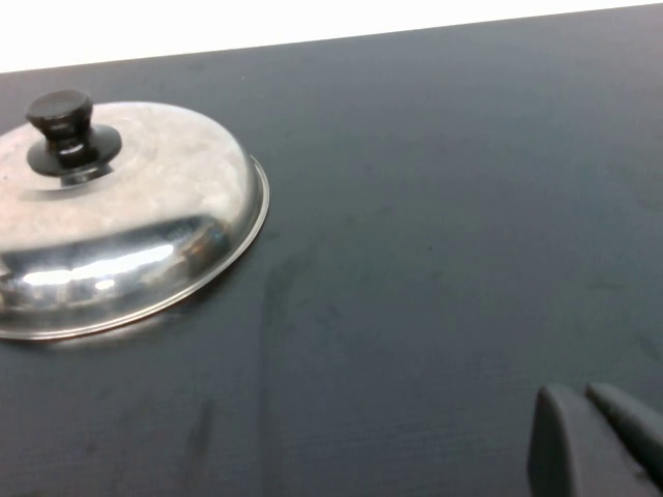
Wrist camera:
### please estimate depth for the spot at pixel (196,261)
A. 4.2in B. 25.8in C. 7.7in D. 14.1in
D. 14.1in

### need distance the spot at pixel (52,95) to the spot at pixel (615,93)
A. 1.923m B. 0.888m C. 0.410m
C. 0.410m

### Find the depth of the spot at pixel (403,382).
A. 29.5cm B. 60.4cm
A. 29.5cm

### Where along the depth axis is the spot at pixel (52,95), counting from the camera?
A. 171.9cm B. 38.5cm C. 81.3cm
B. 38.5cm

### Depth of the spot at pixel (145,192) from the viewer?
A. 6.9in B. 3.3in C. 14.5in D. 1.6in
C. 14.5in

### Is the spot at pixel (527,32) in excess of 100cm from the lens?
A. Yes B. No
B. No

